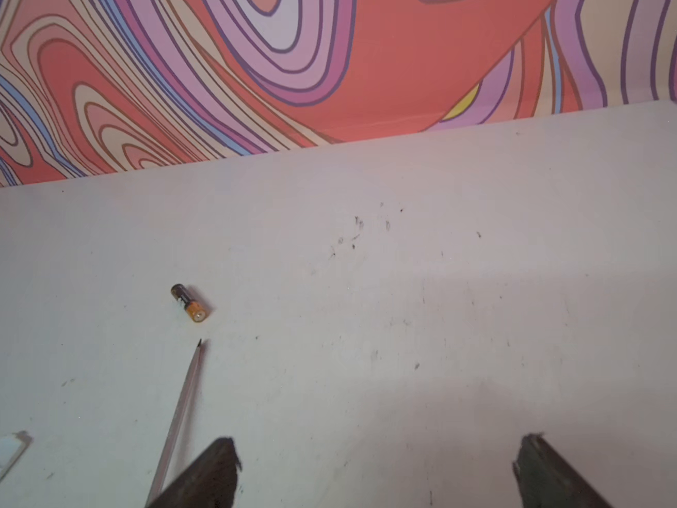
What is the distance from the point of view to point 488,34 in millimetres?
351

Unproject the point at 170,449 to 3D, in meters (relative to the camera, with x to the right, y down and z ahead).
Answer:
(-0.088, 0.098, 0.195)

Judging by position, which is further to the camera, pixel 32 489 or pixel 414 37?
pixel 414 37

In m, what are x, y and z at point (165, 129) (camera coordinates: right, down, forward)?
(-0.238, -0.163, 0.519)

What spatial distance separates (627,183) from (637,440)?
0.193 metres

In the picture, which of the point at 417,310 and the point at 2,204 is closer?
the point at 417,310

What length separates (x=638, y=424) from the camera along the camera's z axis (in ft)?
0.447

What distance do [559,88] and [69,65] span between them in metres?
0.608

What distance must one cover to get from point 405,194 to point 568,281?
6.07 inches

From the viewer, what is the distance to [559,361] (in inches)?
6.52

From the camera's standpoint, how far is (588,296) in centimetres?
18.6

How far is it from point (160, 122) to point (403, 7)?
1.167 ft

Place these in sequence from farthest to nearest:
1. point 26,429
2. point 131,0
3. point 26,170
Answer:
point 26,170, point 131,0, point 26,429

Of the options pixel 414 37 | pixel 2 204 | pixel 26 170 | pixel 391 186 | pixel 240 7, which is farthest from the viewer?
pixel 26 170

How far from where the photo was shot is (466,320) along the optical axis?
0.199 meters

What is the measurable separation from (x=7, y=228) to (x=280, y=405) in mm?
486

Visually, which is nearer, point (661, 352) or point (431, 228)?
point (661, 352)

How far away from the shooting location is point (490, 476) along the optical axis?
5.54 inches

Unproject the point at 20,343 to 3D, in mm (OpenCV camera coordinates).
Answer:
(-246, 66, 301)

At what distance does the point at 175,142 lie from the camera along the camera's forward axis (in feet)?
1.730

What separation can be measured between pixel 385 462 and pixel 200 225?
0.929 feet

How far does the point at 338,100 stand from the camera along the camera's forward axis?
1.419 ft

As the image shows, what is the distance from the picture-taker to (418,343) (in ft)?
0.646
